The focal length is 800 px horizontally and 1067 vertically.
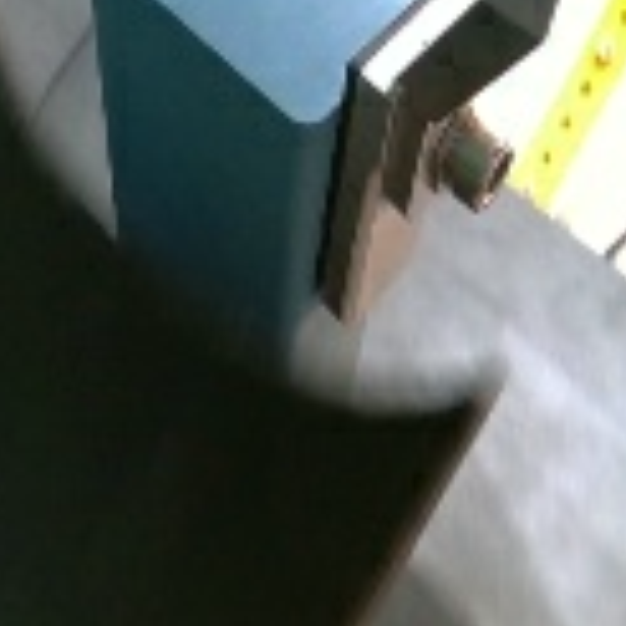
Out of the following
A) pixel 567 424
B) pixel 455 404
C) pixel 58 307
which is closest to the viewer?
pixel 455 404

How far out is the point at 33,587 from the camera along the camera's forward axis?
0.386 ft

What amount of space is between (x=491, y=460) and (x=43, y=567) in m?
0.267

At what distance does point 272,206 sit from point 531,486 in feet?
0.858

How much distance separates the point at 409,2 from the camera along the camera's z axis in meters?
0.121

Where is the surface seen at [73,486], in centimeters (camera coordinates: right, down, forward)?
(-3.6, 2.0, 11.7)

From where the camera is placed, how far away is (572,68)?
528 mm

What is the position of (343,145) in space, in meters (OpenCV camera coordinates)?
(0.004, -0.018, 0.114)

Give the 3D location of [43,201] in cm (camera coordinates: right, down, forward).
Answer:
(-4.4, -1.4, 12.6)

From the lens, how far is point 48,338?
0.402 ft

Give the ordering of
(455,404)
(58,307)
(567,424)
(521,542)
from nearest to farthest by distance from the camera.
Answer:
(455,404), (58,307), (521,542), (567,424)

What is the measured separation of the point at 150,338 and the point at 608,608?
266 millimetres

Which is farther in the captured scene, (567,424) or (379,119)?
(567,424)

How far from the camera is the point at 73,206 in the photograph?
0.405 feet

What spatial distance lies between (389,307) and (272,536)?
0.299 meters

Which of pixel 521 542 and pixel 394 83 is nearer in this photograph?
pixel 394 83

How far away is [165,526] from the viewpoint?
0.110 meters

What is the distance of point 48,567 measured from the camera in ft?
0.384

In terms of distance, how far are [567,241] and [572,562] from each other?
155mm

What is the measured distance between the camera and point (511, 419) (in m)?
0.372

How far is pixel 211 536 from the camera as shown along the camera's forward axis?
107mm
